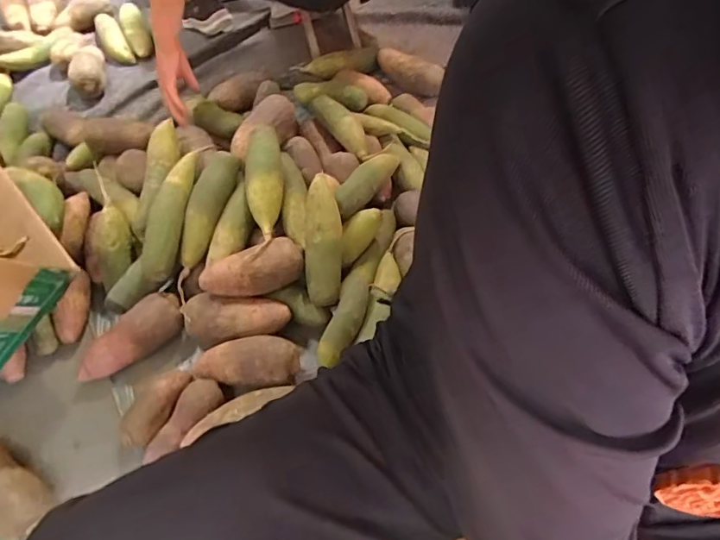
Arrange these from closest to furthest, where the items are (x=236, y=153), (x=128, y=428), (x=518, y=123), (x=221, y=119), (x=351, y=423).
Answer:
1. (x=518, y=123)
2. (x=351, y=423)
3. (x=128, y=428)
4. (x=236, y=153)
5. (x=221, y=119)

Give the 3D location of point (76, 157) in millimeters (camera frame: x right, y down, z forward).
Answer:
(-563, -224, 993)

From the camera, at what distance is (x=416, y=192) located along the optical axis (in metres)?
0.966

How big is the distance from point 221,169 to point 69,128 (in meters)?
0.468

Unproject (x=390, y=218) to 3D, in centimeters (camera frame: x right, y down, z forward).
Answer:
(5.7, -9.6, 93.6)

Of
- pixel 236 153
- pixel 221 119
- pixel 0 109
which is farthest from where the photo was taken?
pixel 0 109

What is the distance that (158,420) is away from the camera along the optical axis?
75.4 centimetres

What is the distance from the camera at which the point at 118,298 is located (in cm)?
83.2

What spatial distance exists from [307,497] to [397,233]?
1.970 feet

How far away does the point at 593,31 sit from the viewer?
0.417 ft

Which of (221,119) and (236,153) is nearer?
(236,153)

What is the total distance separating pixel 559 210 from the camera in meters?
0.140

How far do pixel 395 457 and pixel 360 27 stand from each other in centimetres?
124.2

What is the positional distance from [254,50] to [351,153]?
1.911 feet

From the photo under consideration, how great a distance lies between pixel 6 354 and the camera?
734 mm

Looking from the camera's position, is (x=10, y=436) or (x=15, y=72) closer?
(x=10, y=436)

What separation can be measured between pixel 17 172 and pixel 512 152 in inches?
38.29

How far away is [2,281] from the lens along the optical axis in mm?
635

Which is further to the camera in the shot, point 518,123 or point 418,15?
point 418,15

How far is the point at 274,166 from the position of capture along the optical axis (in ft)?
2.818

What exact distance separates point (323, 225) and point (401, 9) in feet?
2.856

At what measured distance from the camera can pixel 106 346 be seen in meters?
0.794

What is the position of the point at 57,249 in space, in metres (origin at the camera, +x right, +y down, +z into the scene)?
(-0.484, -0.032, 0.800)
